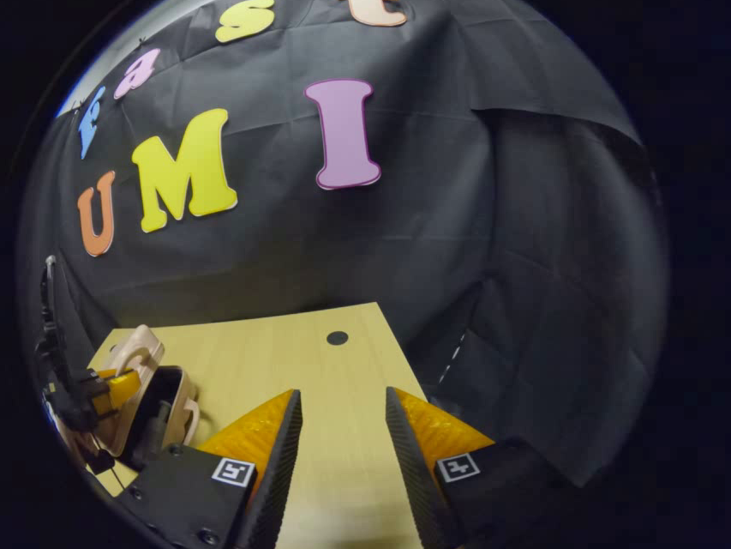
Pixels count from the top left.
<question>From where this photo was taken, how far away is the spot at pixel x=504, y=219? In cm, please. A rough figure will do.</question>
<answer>around 73 centimeters</answer>
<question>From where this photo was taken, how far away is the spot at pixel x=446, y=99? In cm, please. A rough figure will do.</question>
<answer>around 61 centimeters</answer>
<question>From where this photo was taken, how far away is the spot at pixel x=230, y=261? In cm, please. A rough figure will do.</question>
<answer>around 69 centimeters</answer>
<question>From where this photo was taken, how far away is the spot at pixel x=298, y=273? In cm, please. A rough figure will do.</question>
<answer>around 75 centimeters</answer>
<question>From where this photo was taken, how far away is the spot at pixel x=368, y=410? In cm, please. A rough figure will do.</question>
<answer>around 48 centimeters</answer>
